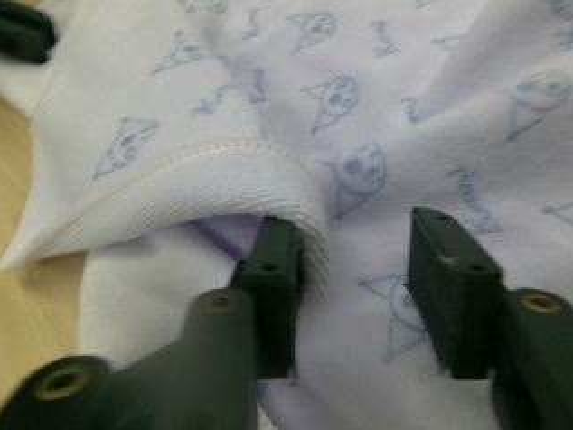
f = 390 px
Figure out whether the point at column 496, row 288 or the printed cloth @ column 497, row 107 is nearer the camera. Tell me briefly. The point at column 496, row 288, I think.
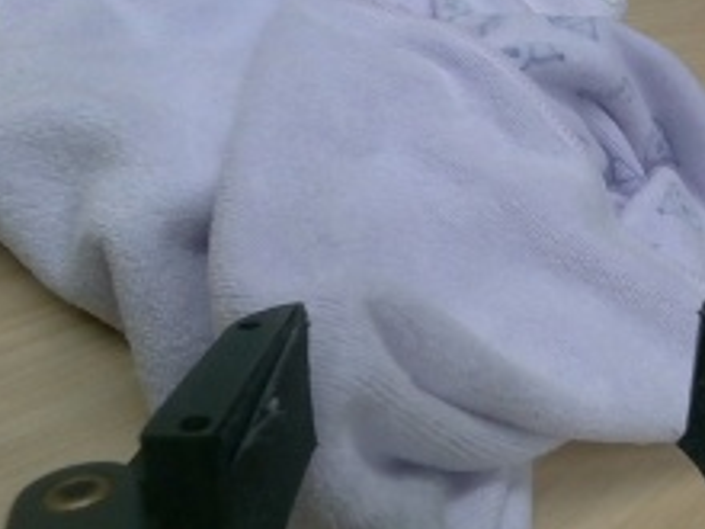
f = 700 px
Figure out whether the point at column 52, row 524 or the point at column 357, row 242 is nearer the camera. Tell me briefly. The point at column 52, row 524, I think.
